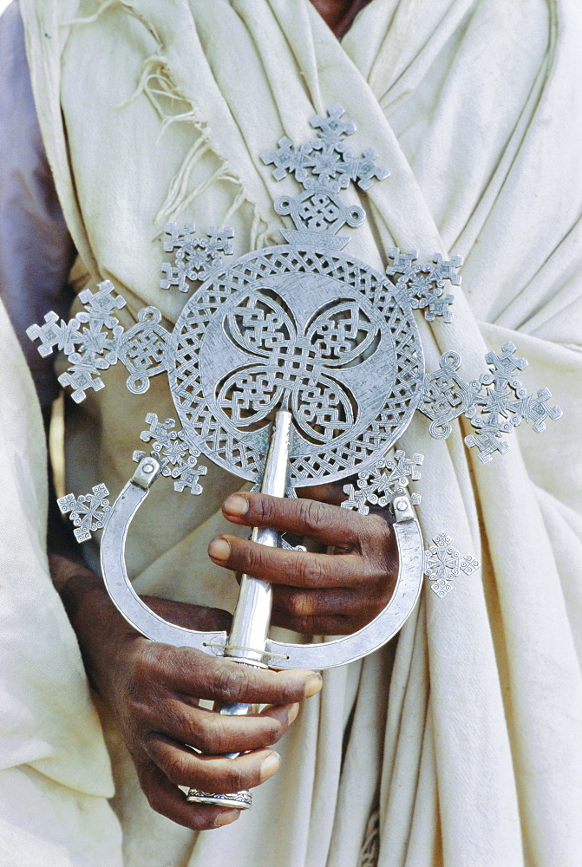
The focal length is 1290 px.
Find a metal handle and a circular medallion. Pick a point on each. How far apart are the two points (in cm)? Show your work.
Metal handle: at (253, 600), depth ≈ 63.9 cm
Circular medallion: at (296, 362), depth ≈ 68.9 cm
Difference in the image plane ≈ 12.3 cm
Depth difference = 68.9 - 63.9 = 5.0 cm
Total distance = √(difference in the image plane² + depth difference²) = √(12.3² + 5.0²) = 13.3 cm
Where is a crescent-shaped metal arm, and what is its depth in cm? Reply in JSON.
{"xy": [272, 647], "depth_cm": 63.7}
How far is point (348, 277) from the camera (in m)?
0.706
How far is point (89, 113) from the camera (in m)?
0.758
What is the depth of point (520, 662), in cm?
71.2
